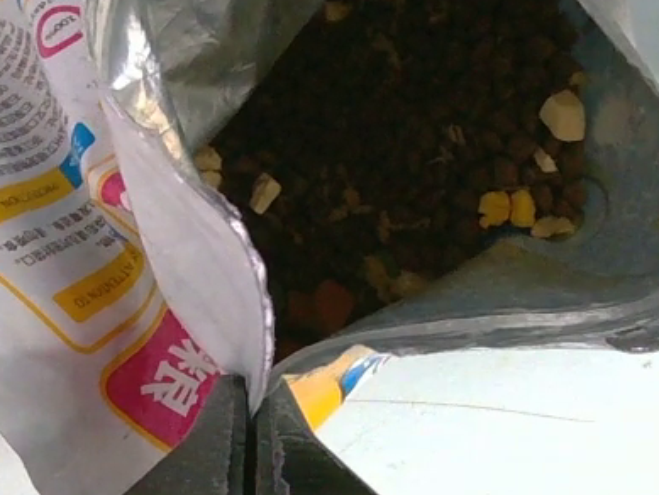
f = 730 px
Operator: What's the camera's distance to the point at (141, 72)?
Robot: approx. 120 mm
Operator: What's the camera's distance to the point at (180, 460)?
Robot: approx. 94 mm
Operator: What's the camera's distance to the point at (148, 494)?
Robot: approx. 83 mm
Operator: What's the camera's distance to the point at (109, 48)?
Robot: approx. 117 mm
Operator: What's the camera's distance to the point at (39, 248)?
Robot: approx. 159 mm
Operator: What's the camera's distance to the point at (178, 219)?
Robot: approx. 117 mm
